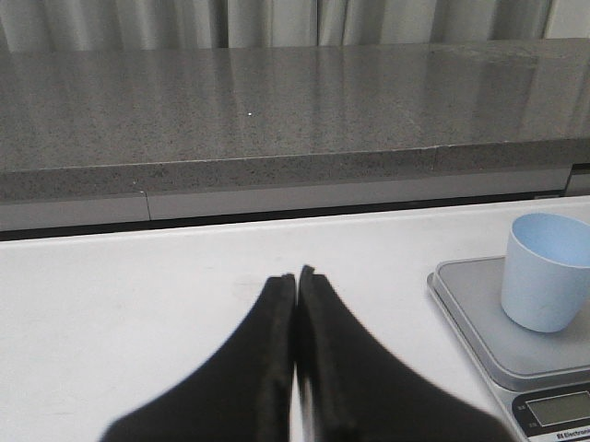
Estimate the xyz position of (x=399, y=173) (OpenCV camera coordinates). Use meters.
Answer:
(0.136, -0.036, 0.595)

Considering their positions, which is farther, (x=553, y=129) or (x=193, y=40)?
(x=193, y=40)

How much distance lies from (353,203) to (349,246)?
82 millimetres

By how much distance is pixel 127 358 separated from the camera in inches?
16.14

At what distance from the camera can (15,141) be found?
1.953 feet

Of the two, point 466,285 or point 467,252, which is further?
point 467,252

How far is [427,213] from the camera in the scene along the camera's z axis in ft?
2.048

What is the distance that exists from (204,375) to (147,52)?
3.559 feet

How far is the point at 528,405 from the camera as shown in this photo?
13.79 inches

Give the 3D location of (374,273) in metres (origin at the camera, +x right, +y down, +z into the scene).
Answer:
(0.089, 0.083, 0.513)

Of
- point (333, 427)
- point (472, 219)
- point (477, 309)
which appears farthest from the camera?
point (472, 219)

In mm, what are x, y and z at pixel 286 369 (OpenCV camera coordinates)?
(-2, 30, 80)

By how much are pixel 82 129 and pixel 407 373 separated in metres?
0.652

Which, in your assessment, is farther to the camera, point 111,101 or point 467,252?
point 111,101

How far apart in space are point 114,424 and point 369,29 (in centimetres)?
120.0

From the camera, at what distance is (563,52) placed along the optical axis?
106.3 cm

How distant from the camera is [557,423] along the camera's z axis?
1.108 feet

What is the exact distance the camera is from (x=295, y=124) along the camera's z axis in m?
0.649

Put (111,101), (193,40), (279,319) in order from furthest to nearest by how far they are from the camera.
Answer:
(193,40) > (111,101) > (279,319)

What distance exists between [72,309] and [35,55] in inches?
30.68

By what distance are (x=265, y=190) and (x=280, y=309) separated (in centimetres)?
48.6

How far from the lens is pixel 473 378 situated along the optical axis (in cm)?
39.1

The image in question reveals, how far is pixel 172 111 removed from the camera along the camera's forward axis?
2.280ft
